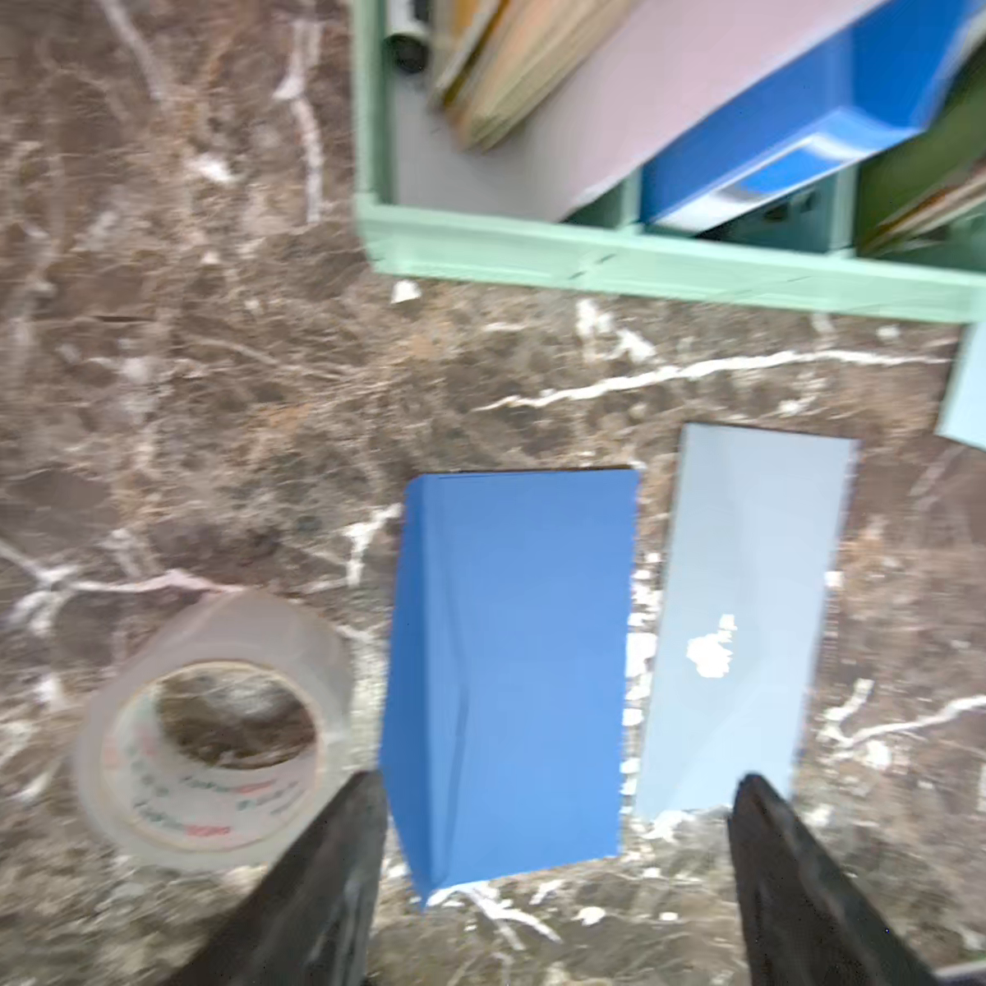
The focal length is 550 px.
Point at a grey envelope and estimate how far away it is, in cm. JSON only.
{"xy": [744, 614], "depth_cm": 32.1}
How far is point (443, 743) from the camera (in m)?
0.290
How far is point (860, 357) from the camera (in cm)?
31.0
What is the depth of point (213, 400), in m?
0.235
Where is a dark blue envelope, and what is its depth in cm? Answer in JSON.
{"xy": [514, 665], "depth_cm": 29.2}
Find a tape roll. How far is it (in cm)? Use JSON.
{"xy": [214, 735], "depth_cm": 26.1}
